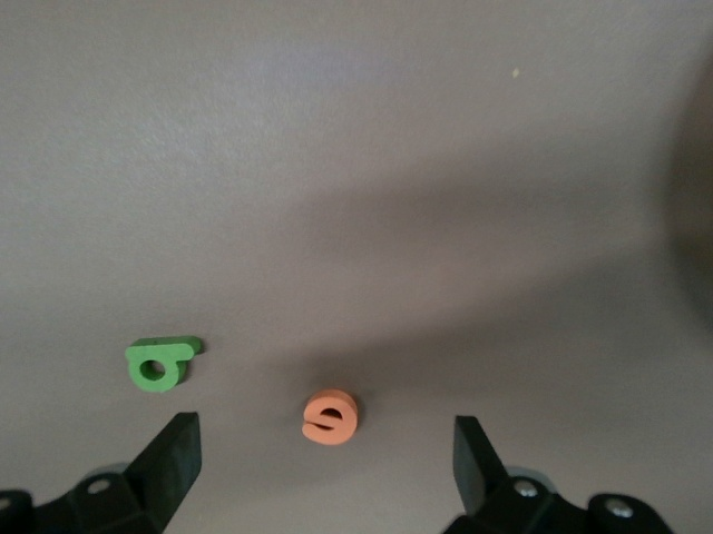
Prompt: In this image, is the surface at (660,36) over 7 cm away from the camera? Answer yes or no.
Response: Yes.

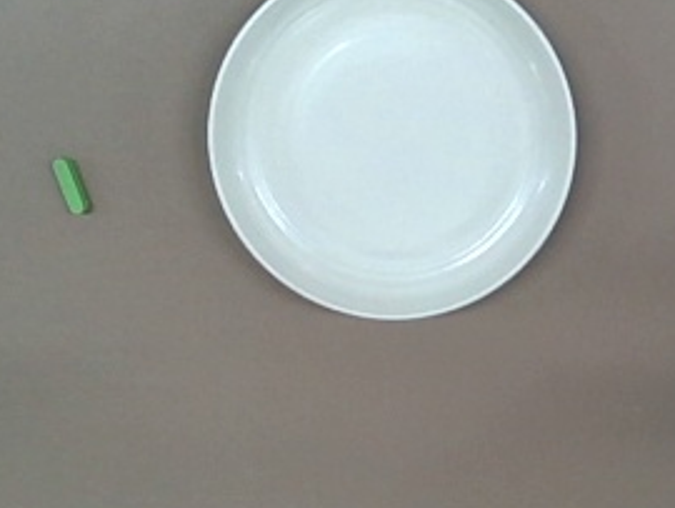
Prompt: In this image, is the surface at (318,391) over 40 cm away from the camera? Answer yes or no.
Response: Yes.

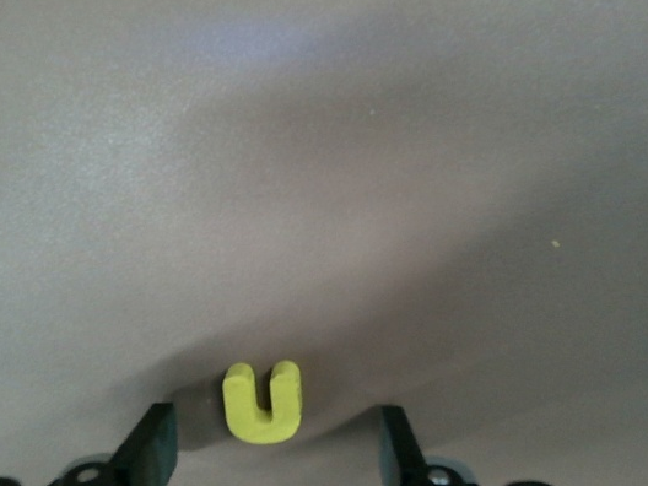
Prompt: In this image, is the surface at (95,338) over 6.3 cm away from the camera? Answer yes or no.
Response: Yes.

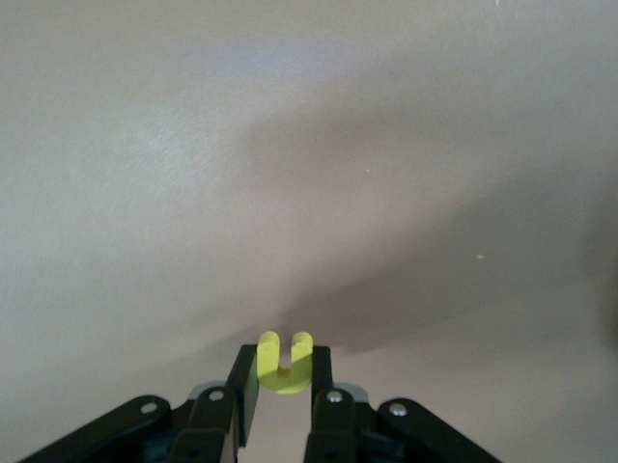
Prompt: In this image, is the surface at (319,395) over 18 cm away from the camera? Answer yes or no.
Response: No.

